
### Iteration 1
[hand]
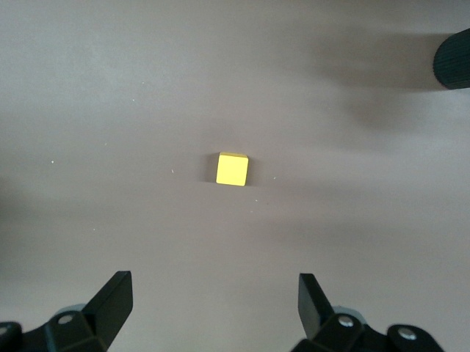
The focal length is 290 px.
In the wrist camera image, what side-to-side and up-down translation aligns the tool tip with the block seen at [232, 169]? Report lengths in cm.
Right by 0.6 cm, up by 3.5 cm.


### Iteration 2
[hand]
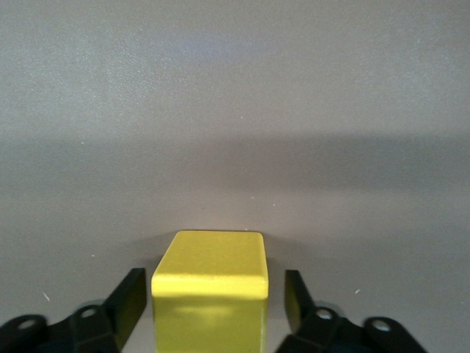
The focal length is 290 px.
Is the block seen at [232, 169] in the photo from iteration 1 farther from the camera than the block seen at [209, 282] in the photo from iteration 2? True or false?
True.

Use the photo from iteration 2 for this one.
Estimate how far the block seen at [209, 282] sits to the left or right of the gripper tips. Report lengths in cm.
Left by 0.1 cm.

